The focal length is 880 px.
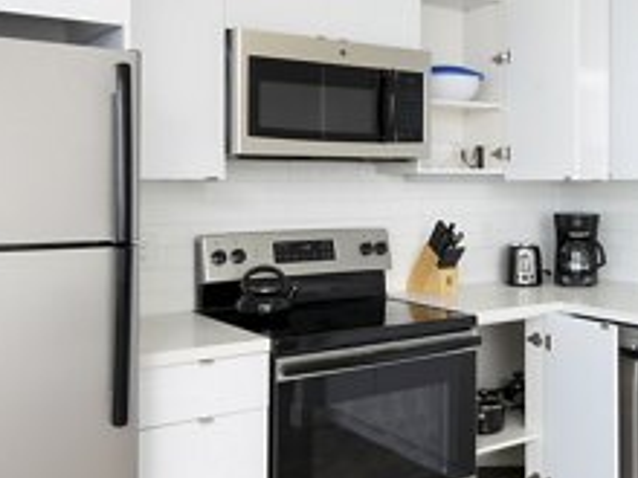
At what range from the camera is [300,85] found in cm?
296

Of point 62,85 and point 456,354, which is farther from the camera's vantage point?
point 456,354

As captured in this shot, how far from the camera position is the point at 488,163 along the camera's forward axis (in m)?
3.63

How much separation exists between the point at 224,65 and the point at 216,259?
2.19 ft

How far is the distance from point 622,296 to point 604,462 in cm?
64

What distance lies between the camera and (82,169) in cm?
221

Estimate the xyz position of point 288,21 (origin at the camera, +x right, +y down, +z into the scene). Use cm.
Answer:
(-9, -73, 301)

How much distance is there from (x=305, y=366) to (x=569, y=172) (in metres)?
1.31

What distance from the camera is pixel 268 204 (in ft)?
10.8

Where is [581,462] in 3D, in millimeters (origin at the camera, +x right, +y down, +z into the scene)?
(947, 805, 3092)

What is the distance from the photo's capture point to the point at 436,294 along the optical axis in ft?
11.2

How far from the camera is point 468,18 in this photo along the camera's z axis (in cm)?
373

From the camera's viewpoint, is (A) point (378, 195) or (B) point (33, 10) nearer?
(B) point (33, 10)

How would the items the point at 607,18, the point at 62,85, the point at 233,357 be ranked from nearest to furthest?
1. the point at 62,85
2. the point at 233,357
3. the point at 607,18

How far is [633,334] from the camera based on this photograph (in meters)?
2.88

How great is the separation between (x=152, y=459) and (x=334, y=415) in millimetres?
532

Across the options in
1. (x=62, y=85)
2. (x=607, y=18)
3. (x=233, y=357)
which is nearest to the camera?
(x=62, y=85)

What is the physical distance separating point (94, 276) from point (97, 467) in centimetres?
46

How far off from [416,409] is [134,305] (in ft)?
3.39

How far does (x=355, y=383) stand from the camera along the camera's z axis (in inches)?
108

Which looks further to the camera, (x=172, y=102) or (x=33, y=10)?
(x=172, y=102)

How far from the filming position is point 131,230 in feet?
7.39

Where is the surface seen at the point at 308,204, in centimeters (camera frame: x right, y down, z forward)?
(-2, -13, 337)
